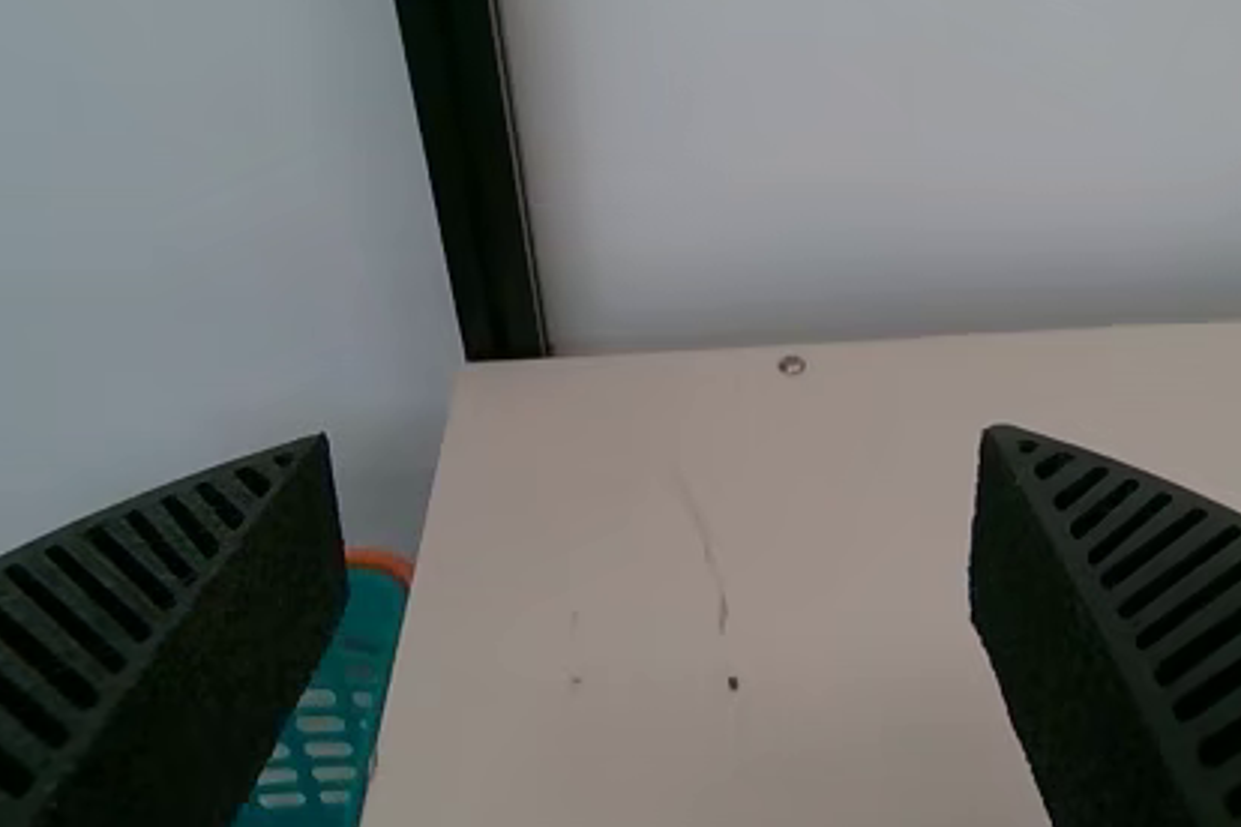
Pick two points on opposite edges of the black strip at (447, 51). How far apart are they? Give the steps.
Physical span ~ 3.9 cm
Edge pixels: (409, 58), (498, 43)
Span in the image = sqrt((498 - 409)**2 + (58 - 43)**2) = 90 px
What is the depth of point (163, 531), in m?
0.110
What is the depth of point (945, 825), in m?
0.386
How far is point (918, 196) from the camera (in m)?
0.612
